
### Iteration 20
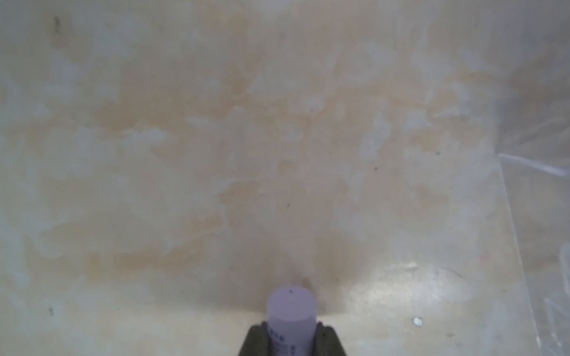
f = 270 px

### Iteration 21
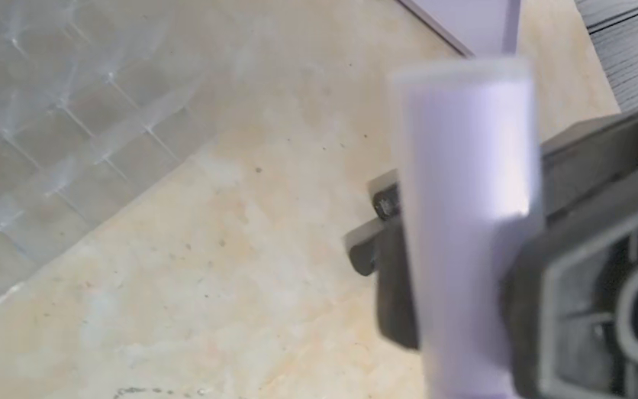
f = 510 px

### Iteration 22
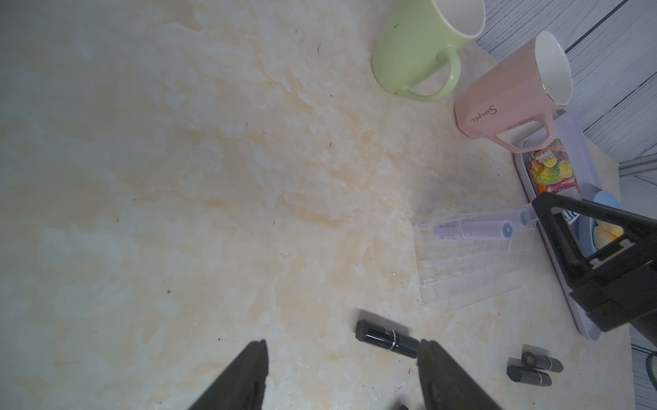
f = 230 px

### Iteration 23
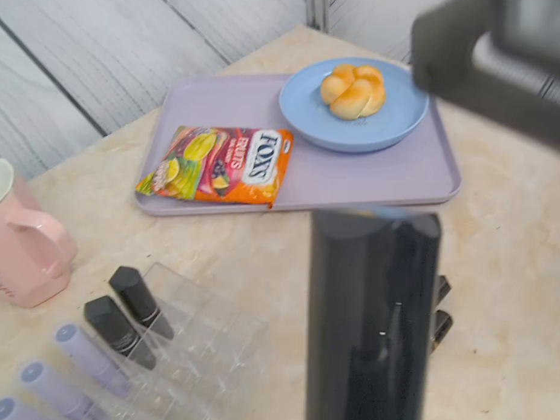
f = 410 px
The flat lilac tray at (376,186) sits 46 centimetres from the camera.
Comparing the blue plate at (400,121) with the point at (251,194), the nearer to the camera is the point at (251,194).
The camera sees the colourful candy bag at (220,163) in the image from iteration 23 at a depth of 47 centimetres.
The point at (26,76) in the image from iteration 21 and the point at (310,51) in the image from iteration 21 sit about 15 centimetres from each other.
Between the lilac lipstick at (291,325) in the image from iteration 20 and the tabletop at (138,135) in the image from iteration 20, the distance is 7 centimetres.
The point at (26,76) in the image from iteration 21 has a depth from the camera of 27 centimetres.
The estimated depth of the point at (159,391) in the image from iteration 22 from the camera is 17 centimetres.
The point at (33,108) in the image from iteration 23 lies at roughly 56 centimetres from the camera.
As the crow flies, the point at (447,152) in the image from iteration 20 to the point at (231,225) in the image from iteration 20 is 7 centimetres.
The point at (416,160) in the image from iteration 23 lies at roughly 49 centimetres from the camera.
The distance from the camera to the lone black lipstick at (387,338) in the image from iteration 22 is 23 centimetres.
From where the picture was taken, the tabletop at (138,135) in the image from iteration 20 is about 9 centimetres away.
